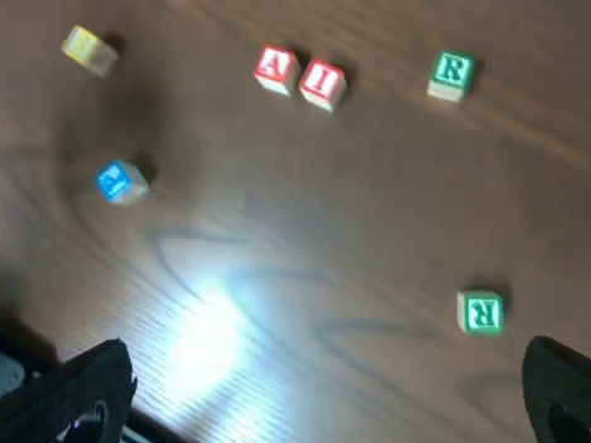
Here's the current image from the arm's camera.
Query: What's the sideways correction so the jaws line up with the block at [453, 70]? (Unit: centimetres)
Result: 10.9 cm to the right.
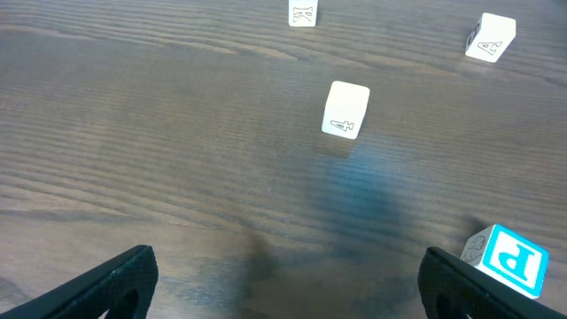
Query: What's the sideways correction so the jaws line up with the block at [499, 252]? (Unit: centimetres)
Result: 11.9 cm to the right.
